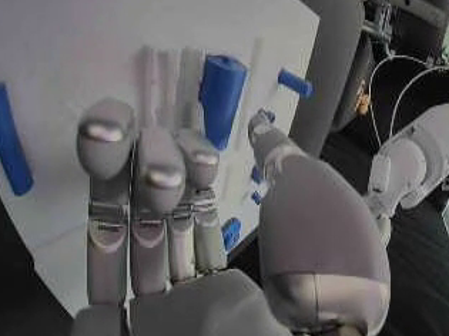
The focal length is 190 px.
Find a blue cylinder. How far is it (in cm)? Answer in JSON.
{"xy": [223, 76], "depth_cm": 12.6}
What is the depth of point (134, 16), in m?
0.094
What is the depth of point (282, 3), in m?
0.176
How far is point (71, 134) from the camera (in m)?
0.096
